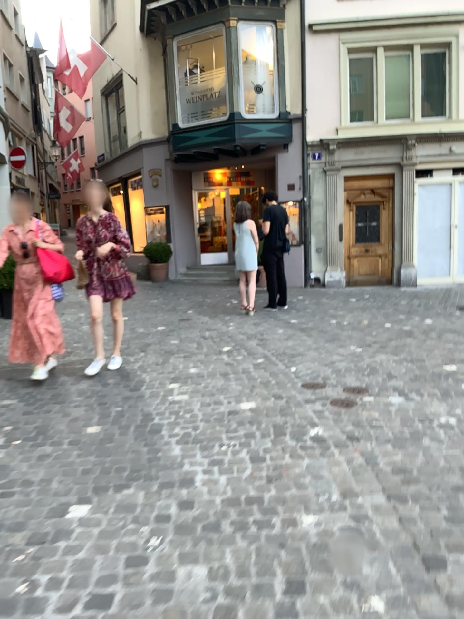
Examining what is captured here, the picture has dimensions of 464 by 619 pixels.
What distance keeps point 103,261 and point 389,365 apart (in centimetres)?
273

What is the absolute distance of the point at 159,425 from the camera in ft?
11.3

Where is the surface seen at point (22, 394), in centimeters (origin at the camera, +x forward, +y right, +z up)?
(408, -165, -72)

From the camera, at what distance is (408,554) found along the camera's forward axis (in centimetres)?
201

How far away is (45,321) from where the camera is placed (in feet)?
14.9

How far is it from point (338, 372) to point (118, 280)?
2141mm

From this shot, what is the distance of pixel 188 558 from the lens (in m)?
2.00

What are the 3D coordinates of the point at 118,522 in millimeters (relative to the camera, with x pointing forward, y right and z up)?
(2279, -495, -965)

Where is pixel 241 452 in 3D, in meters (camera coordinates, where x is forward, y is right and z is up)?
(3.00, 0.06, -0.86)

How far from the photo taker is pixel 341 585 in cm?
181

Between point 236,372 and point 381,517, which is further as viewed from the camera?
point 236,372

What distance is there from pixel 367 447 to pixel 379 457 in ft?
0.45

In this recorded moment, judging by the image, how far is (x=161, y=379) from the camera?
447 cm

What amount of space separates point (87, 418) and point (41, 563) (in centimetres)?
160

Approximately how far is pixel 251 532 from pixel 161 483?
25.1 inches

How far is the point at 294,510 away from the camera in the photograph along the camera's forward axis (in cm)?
235

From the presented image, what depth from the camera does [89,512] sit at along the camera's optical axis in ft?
7.77

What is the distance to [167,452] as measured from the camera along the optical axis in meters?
3.02

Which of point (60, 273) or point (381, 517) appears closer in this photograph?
point (381, 517)

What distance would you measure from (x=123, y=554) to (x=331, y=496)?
999mm
